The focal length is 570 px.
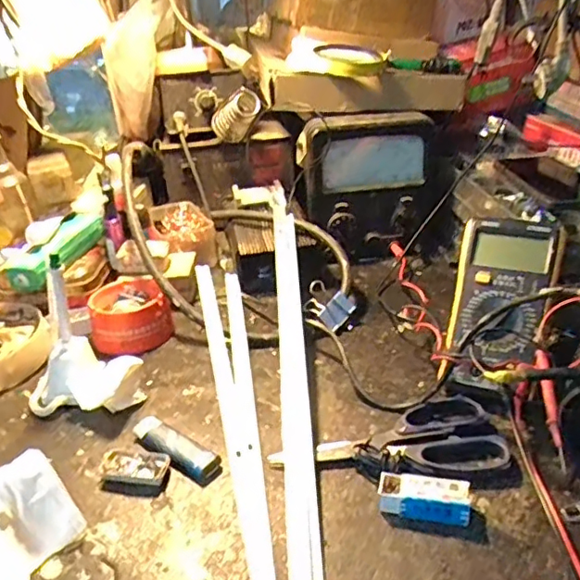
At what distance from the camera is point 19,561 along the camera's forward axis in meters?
0.363

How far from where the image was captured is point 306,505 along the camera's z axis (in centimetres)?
40.1

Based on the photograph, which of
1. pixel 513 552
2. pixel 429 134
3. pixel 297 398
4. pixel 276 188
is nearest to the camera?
pixel 513 552

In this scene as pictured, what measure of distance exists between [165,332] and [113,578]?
0.951ft

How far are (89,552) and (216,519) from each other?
86 mm

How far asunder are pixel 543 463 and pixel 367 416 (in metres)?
0.141

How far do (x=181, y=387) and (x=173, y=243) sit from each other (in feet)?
0.830

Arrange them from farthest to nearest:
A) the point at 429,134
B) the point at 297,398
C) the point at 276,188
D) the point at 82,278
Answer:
the point at 276,188 → the point at 429,134 → the point at 82,278 → the point at 297,398

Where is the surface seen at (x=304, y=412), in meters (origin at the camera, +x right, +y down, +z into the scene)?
(0.012, 0.101, 0.474)

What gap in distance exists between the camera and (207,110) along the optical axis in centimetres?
81.5

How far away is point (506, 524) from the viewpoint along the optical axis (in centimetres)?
39.1

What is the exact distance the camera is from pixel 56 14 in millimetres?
684

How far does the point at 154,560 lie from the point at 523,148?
699 mm

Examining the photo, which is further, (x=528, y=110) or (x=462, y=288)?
(x=528, y=110)

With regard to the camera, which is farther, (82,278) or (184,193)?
(184,193)

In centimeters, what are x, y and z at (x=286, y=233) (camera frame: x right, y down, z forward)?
(-0.4, -6.8, 68.5)

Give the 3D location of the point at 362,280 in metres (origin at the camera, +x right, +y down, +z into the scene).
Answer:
(0.092, -0.012, 0.725)

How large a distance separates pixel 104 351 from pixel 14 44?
13.33 inches

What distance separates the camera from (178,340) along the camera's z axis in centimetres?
62.7

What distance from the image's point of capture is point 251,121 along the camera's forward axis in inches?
29.72

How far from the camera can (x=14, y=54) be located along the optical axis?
0.610m

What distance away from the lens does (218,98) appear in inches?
32.19

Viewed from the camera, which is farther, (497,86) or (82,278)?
(497,86)
